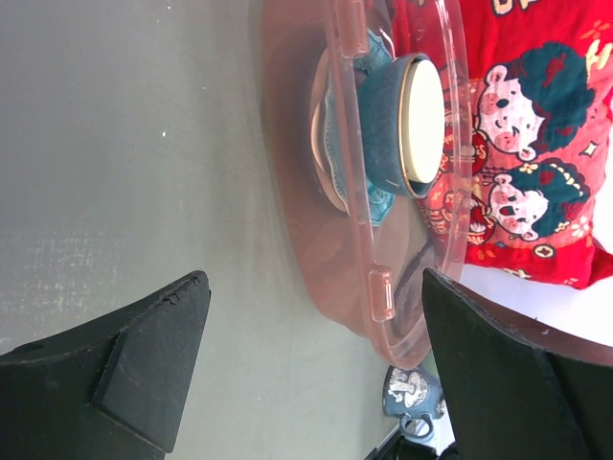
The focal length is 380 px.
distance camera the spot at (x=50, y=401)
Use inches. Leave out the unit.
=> 2.5
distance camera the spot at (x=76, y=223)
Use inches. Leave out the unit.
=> 7.9
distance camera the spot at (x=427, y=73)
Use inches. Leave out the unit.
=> 13.9
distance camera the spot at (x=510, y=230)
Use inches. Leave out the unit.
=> 26.2
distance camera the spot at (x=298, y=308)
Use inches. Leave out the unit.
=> 15.1
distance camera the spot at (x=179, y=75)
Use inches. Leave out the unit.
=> 9.9
